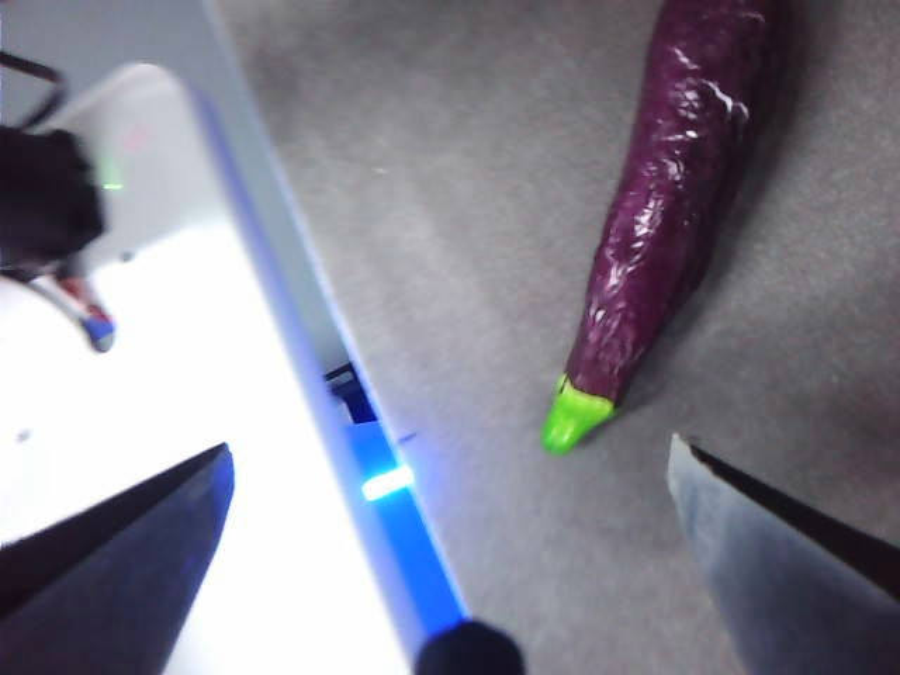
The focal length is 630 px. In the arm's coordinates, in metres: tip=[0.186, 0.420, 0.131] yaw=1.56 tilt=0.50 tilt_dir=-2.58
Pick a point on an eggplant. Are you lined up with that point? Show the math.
Eggplant: at (661, 239)
Where the gripper would land: (547, 432)
Offset right in the image ~ 0.038 m
Offset up in the image ~ 0.063 m
Image right, in the arm's axes = (cos(yaw), sin(yaw)) = (cos(1.56), sin(1.56)) = (0.011, 1.000)
Image up, in the arm's axes = (-sin(yaw), cos(yaw)) = (-1.000, 0.011)
Move = offset right * image right + offset up * image up = 0.038 * (0.011, 1.000) + 0.063 * (-1.000, 0.011) = (-0.063, 0.039) m
New position = tip + move = (0.186, 0.420) + (-0.063, 0.039) = (0.123, 0.459) m
Length of the move = sqrt((-0.063)**2 + 0.039**2) = 0.074 m
Lined up (within 0.02 m)? 0.074 >= 0.02, so no
